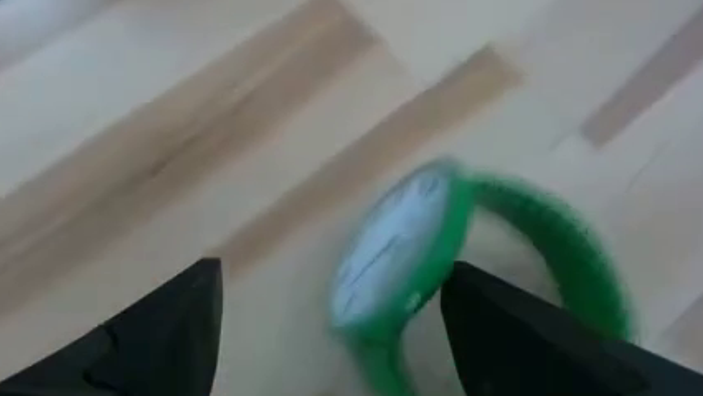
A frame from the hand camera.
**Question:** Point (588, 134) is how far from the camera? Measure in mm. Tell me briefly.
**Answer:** 159 millimeters.

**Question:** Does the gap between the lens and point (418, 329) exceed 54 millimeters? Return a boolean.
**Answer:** true

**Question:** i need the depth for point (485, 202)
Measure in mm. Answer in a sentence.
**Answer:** That's 125 millimeters.

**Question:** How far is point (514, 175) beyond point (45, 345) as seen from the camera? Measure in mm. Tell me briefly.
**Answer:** Just about 34 millimeters.

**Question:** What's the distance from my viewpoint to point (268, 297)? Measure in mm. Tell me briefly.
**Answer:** Estimated at 130 millimeters.

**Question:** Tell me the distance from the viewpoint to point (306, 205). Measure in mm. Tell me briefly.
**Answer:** Roughly 139 millimeters from the viewpoint.

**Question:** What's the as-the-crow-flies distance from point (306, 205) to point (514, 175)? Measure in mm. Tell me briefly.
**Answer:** Best guess: 57 millimeters.

